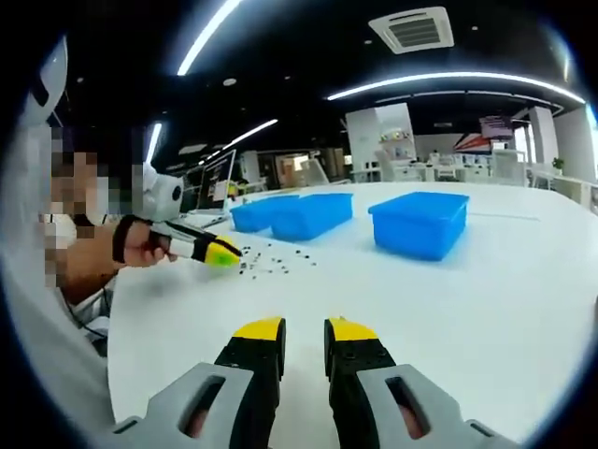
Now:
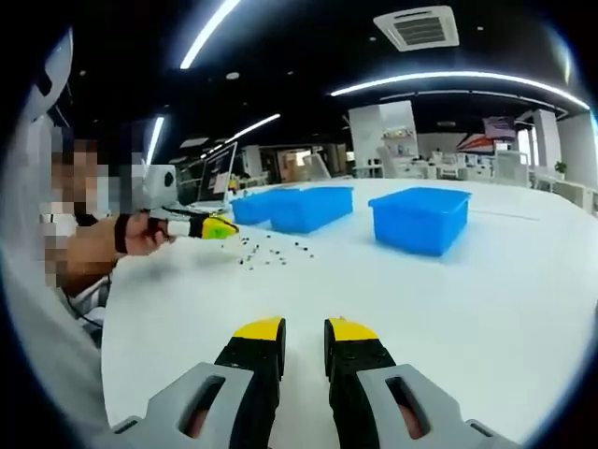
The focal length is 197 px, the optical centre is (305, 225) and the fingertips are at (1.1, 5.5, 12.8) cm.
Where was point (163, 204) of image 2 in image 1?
[166, 218]
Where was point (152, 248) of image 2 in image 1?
[151, 262]
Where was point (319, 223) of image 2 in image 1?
[319, 230]
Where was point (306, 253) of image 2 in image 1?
[308, 261]
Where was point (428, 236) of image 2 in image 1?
[427, 241]
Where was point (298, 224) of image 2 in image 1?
[298, 231]
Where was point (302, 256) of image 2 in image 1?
[303, 264]
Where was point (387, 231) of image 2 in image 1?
[387, 237]
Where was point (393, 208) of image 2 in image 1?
[393, 214]
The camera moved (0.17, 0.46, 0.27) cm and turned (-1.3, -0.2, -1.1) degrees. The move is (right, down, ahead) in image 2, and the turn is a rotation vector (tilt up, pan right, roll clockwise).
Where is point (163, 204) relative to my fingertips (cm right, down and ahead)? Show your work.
In image 1: (166, 218)
Lens distortion: too large to triangulate
Depth by eye ~ 24.1 cm
Right of the camera ~ -21.6 cm
Down from the camera ~ -3.2 cm
From the fingertips = (right, down, depth) - fingertips = (-21.6, -3.2, 24.1) - (1.1, 5.5, 12.8) = (-22.7, -8.7, 11.3) cm
Would the fingertips close on that exact spot? no
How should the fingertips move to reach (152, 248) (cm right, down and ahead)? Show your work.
In image 1: (151, 262)
Lens distortion: too large to triangulate
Depth by eye ~ 23.4 cm
Right of the camera ~ -23.4 cm
Down from the camera ~ 3.5 cm
From the fingertips = (right, down, depth) - fingertips = (-23.4, 3.5, 23.4) - (1.1, 5.5, 12.8) = (-24.5, -2.0, 10.6) cm
Would the fingertips close on that exact spot? no
